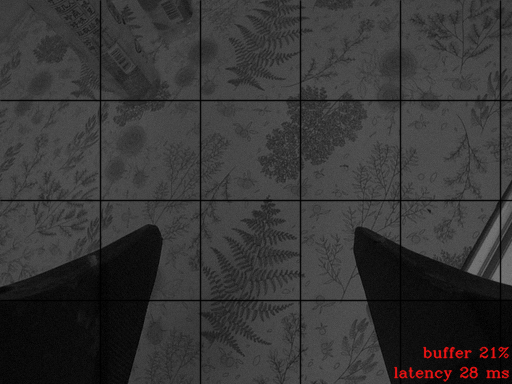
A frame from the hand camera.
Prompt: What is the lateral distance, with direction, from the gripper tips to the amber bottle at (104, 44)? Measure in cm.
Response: 15.3 centimeters left, more or less.

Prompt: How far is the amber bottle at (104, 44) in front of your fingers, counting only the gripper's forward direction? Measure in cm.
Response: It's 23.0 centimeters.

